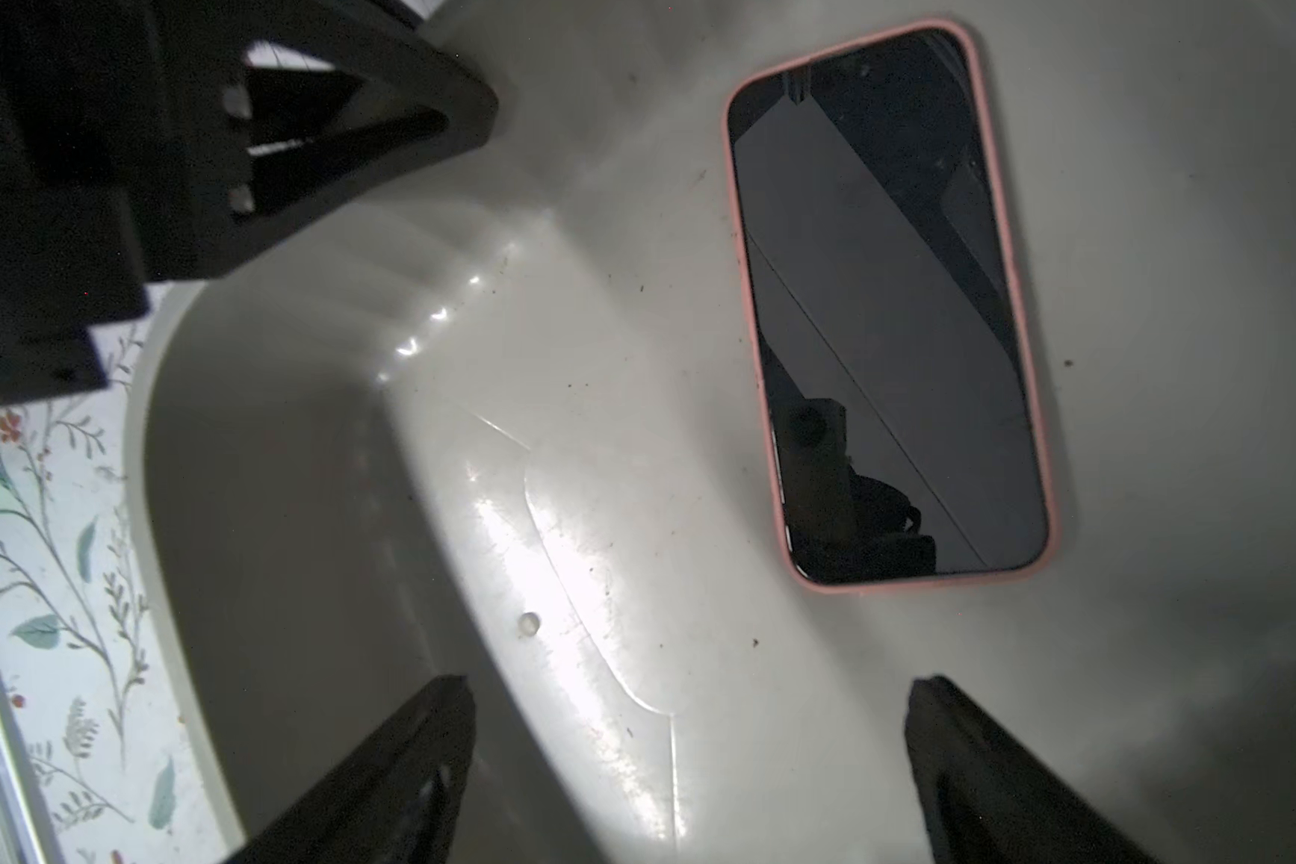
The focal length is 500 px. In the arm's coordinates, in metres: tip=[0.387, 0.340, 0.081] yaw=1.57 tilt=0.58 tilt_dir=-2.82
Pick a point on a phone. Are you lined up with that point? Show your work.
Phone: at (869, 204)
Going straight down, the gripper lands at: (741, 604)
Error right in the picture ≈ 0.039 m
Error up in the picture ≈ 0.115 m
Picture right, in the arm's axes = (cos(yaw), sin(yaw)) = (cos(1.57), sin(1.57)) = (0.001, 1.000)
Picture up, in the arm's axes = (-sin(yaw), cos(yaw)) = (-1.000, 0.001)
Move = error right · picture right + error up · picture up = 0.039 · (0.001, 1.000) + 0.115 · (-1.000, 0.001) = (-0.115, 0.039) m
Target = tip + move = (0.387, 0.340) + (-0.115, 0.039) = (0.272, 0.379) m
Length of the move = √((-0.115)² + 0.039²) = 0.121 m
Lined up (within 0.02 m)? 0.121 ≥ 0.02, so no
